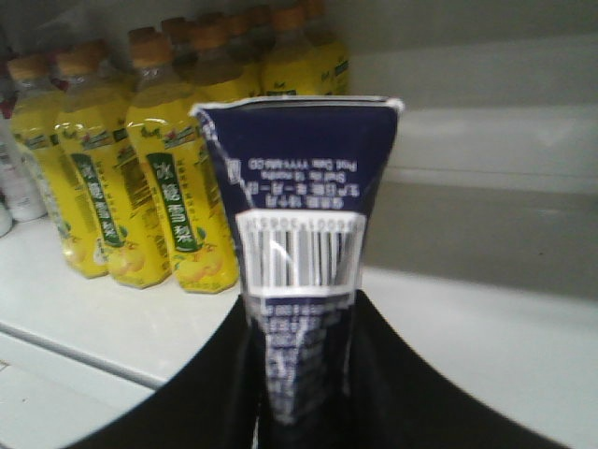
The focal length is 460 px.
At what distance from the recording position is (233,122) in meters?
0.084

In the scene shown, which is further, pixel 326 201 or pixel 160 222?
pixel 160 222

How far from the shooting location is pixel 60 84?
411 mm

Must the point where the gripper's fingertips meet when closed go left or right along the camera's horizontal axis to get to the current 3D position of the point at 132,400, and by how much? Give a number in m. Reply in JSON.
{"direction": "left", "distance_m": 0.123}

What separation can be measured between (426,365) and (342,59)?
446 mm

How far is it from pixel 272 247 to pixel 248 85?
357 millimetres

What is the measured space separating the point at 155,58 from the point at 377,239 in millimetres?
260

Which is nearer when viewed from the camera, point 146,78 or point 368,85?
point 146,78

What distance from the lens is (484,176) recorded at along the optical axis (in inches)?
19.99

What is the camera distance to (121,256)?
423mm

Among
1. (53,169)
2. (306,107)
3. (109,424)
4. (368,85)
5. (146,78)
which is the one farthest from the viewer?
(368,85)

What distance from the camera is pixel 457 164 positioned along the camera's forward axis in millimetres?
516

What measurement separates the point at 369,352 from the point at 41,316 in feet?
1.394

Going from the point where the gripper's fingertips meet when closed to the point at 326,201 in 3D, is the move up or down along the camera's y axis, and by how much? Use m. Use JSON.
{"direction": "up", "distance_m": 0.031}

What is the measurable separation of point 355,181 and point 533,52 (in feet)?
1.415

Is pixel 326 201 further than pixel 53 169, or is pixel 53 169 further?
pixel 53 169

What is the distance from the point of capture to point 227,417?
65 mm

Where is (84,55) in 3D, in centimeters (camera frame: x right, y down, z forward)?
(-17.6, -12.6, 38.2)

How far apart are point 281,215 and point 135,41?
0.329m

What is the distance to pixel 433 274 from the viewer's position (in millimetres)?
397

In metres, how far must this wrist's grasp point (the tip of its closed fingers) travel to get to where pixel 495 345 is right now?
0.241

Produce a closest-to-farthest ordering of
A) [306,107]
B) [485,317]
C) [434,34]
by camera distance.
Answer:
[306,107] < [485,317] < [434,34]

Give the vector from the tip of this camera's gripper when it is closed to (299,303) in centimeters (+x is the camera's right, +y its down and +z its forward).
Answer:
(0.0, -1.3, -3.8)

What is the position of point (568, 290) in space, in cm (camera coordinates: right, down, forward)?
(20.4, 6.2, 35.1)

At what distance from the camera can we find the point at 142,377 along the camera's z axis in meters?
0.340

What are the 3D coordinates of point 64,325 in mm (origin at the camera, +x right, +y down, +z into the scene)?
(-203, 101, 405)

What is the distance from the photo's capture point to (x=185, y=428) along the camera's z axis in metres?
0.061
